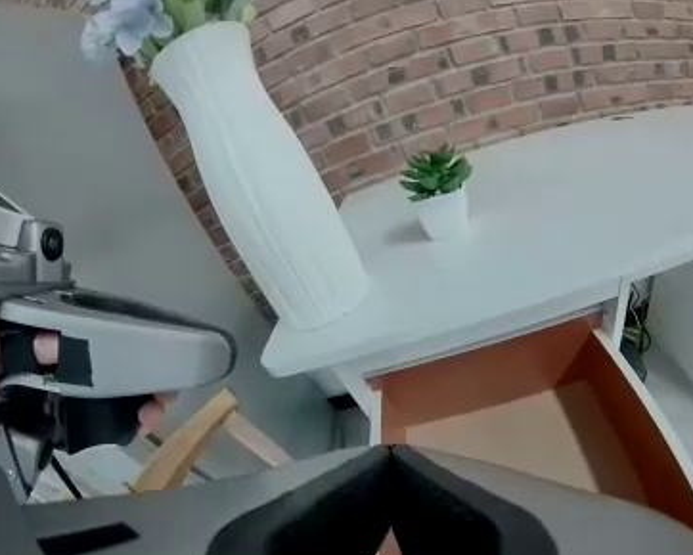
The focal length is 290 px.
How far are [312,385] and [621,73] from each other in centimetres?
140.1

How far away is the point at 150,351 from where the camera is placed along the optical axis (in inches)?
4.43

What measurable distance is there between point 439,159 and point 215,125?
0.188 metres

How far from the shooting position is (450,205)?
0.260 metres

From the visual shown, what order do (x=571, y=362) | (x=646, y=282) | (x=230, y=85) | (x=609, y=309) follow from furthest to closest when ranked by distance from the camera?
(x=646, y=282) > (x=571, y=362) > (x=609, y=309) > (x=230, y=85)

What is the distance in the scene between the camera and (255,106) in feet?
0.628

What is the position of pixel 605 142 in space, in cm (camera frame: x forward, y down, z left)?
(36.9, -25.4, -44.3)

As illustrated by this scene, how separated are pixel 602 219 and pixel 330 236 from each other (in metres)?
0.239

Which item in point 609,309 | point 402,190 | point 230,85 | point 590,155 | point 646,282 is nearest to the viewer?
point 230,85

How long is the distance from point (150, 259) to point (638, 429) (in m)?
0.861

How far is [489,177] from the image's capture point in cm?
41.3

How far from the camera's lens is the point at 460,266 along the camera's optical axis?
23.0 cm

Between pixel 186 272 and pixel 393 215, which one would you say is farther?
pixel 186 272

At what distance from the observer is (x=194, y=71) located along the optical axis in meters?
0.170

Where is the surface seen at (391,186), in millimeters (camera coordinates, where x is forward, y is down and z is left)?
(626, -203, -96)

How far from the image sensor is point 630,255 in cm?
14.8

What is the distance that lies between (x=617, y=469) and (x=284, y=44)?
0.991 meters

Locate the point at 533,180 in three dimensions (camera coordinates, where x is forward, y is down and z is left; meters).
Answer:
(0.332, -0.136, -0.245)

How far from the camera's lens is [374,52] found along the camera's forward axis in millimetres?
593

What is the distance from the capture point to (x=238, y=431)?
0.332 meters

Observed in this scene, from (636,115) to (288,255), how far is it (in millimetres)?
926

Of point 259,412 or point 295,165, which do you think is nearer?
point 295,165

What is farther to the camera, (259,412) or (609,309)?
(259,412)
